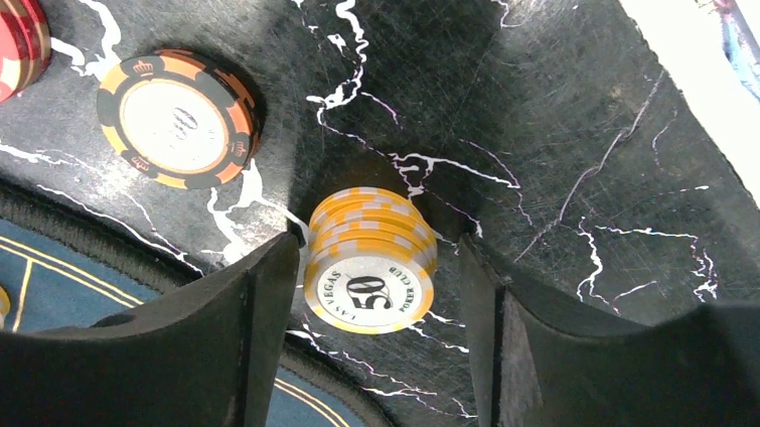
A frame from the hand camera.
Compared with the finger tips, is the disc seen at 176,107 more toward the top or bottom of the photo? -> top
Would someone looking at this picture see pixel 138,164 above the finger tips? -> yes
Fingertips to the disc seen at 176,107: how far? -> 73 mm
